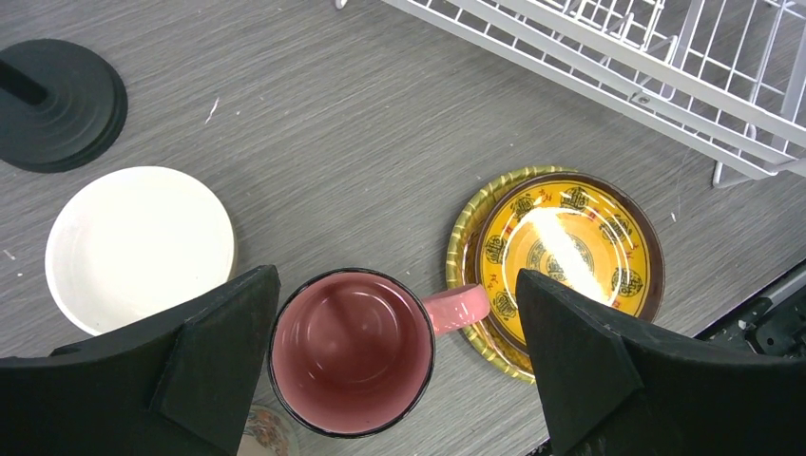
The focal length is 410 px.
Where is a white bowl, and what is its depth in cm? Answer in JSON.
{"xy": [141, 241], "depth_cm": 29.5}
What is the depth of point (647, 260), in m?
0.324
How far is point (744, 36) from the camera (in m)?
0.387
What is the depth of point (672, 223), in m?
0.373
